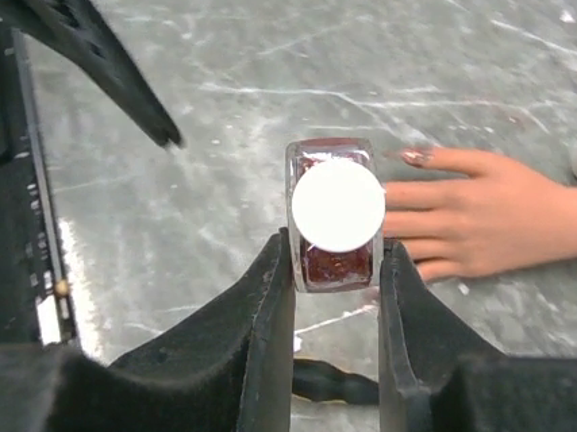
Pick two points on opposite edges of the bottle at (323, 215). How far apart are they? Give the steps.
Actual size ≈ 1.7 cm
Opposite edges: (288, 217), (384, 212)
Size in the image = sqrt((384 - 288)^2 + (217 - 212)^2) = 96 px
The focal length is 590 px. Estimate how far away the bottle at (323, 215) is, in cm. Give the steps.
Depth = focal length * actual size / size in the image = 590 * 1.7 / 96 = 10.4 cm
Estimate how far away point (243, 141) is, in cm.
43.6
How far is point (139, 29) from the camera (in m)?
0.459
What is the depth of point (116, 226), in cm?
40.4
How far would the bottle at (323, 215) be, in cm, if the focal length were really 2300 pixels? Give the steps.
Depth = focal length * actual size / size in the image = 2300 * 1.7 / 96 = 40.7 cm
